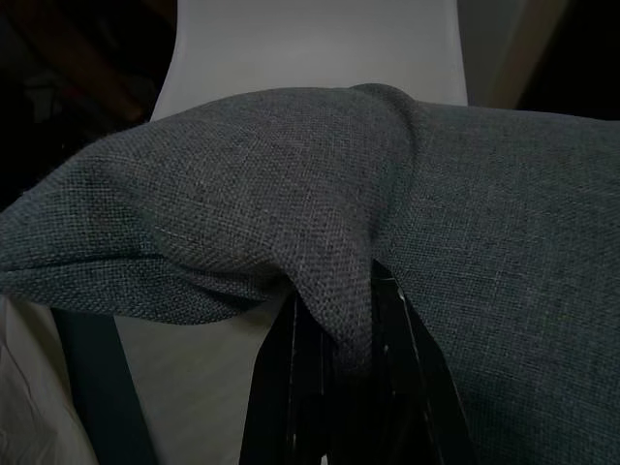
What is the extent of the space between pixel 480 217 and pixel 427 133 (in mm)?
34

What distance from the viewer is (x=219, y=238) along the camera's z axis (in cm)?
7.4

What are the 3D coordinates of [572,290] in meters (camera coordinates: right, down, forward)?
(0.064, 0.014, 0.097)

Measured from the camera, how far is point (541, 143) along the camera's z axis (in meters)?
0.125

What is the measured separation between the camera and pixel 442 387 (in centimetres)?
6.6

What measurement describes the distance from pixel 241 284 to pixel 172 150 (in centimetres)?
3.2

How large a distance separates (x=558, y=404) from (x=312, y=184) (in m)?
0.071

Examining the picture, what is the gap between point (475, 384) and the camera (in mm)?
89

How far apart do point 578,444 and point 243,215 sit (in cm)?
8.3

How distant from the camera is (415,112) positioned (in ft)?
0.429

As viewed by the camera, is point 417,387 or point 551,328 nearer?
point 417,387

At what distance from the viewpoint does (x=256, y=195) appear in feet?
0.252

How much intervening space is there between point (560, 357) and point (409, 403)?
0.048 metres

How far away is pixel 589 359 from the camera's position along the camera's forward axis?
0.088 m

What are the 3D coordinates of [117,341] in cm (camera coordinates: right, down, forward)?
(-39.2, 21.9, 78.5)

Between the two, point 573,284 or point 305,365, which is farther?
point 573,284

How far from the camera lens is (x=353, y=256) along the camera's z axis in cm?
7.6

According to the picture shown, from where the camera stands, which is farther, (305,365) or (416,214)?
(416,214)

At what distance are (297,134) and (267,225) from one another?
0.030 meters

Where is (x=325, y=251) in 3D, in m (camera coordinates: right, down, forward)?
(0.002, 0.004, 0.074)

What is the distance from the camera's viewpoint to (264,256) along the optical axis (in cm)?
7.2
